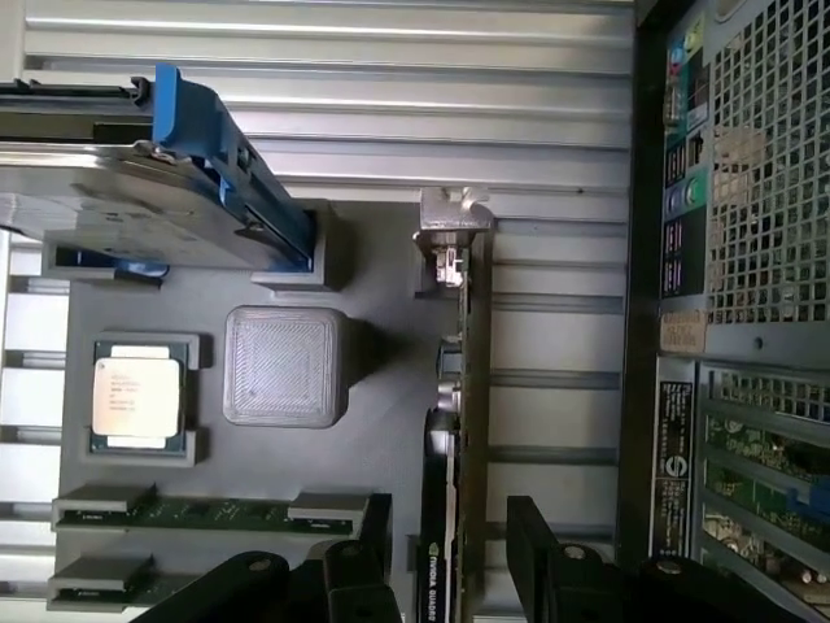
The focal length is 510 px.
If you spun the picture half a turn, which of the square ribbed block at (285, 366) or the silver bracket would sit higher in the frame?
the square ribbed block
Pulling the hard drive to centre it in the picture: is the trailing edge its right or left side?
left
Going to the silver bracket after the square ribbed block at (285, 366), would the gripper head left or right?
right
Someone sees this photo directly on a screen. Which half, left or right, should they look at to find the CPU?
left
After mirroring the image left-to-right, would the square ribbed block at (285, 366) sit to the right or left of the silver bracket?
right
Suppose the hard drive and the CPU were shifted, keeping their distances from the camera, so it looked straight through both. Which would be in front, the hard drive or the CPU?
the hard drive
